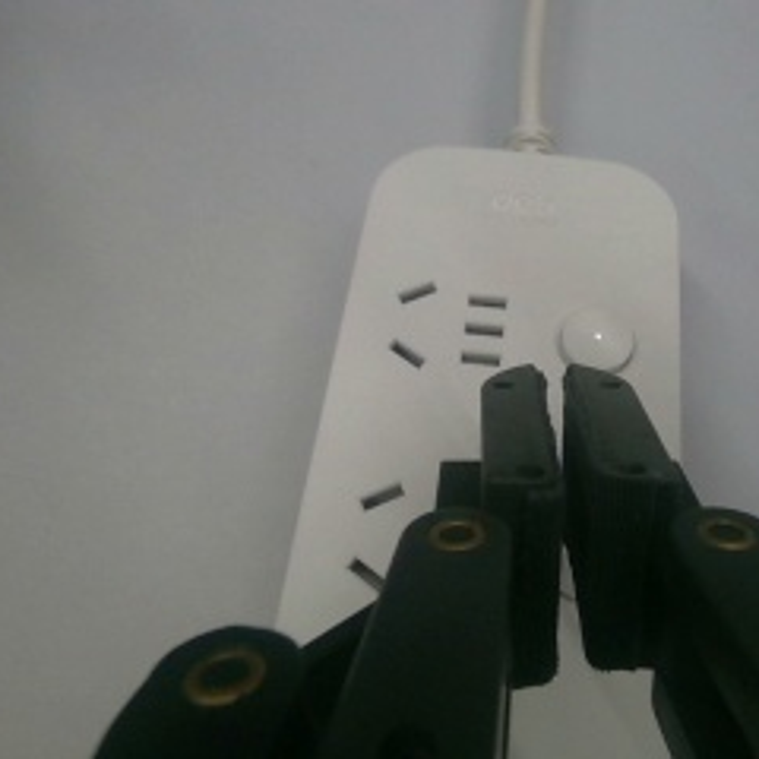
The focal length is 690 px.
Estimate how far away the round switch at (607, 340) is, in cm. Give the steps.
Real size ≈ 1.5 cm
Endpoints: (560, 330), (634, 346)
Size in the image = sqrt((634 - 560)^2 + (346 - 330)^2) = 76 px
Depth = focal length * real size / size in the image = 690 * 1.5 / 76 = 13.6 cm
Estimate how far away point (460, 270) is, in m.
0.14
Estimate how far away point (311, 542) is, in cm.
11.9
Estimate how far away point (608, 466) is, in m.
0.07
